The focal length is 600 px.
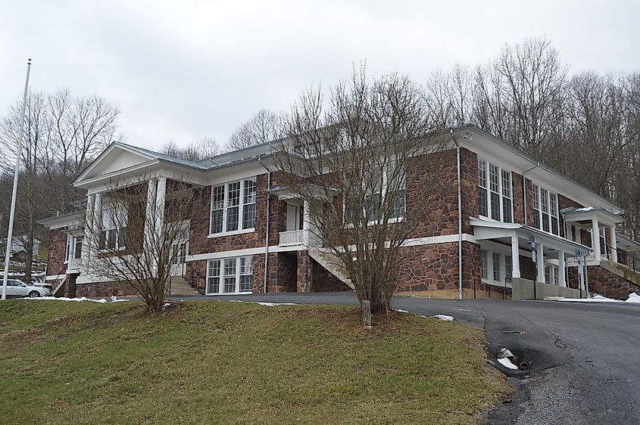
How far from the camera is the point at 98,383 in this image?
10.2m

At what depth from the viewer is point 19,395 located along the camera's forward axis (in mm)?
9891

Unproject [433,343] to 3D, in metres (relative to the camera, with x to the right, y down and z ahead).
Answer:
(1.93, 2.23, 10.27)

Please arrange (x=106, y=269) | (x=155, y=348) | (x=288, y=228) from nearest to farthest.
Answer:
(x=155, y=348) → (x=106, y=269) → (x=288, y=228)

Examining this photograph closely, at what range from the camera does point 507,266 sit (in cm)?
2298

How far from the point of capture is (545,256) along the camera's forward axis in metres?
25.2

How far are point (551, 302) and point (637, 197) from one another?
2408 centimetres

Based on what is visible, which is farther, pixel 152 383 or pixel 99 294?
pixel 99 294

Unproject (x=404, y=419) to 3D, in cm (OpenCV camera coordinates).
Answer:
(100, 245, 716)

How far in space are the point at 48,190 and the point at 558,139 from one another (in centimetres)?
3891

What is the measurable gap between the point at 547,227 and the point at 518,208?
3423mm

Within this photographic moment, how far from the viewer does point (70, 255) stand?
3534cm

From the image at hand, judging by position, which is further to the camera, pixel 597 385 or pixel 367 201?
pixel 367 201

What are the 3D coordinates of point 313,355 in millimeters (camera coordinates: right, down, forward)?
(-102, 2412, 10219)

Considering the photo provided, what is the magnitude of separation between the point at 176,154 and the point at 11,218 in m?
34.8

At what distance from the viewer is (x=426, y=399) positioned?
7.88 meters

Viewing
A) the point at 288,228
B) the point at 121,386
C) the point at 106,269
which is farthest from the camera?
the point at 288,228

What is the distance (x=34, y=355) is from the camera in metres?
12.8

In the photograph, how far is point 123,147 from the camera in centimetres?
2750

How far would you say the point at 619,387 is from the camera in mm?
7750

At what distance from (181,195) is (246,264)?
908cm

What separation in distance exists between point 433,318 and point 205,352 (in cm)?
462

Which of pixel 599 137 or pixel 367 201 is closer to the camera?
pixel 367 201
